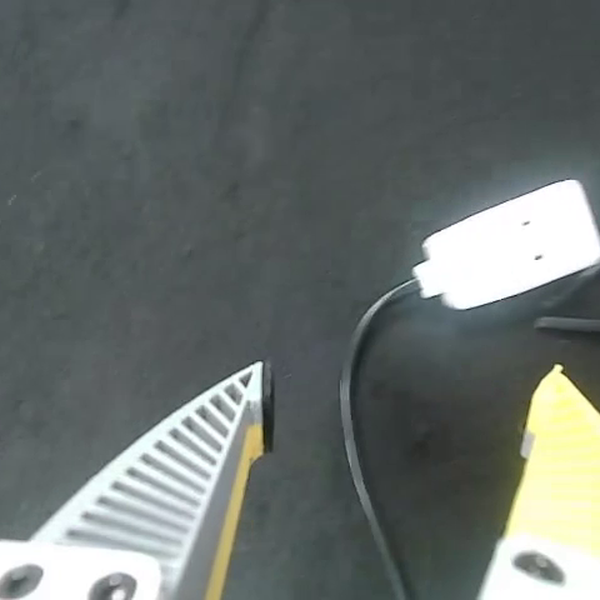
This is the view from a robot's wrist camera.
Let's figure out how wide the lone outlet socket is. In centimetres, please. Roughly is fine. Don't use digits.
three centimetres
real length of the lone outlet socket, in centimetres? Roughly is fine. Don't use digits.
six centimetres
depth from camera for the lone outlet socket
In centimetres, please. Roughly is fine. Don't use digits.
eighteen centimetres
